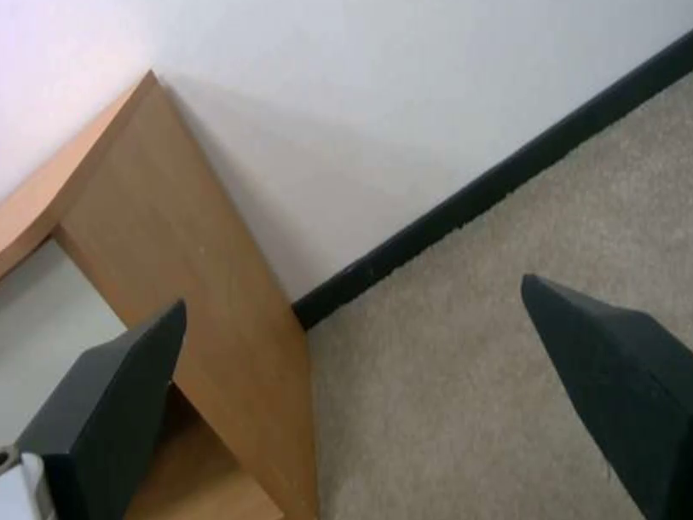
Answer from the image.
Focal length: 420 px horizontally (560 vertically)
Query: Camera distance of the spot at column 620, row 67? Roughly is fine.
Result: Approx. 679mm
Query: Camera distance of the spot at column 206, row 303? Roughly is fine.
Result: Approx. 495mm
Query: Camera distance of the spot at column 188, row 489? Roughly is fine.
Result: Approx. 618mm
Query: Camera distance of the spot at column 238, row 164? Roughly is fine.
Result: Approx. 661mm
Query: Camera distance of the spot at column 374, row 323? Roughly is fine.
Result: Approx. 739mm
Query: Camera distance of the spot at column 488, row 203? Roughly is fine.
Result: Approx. 740mm
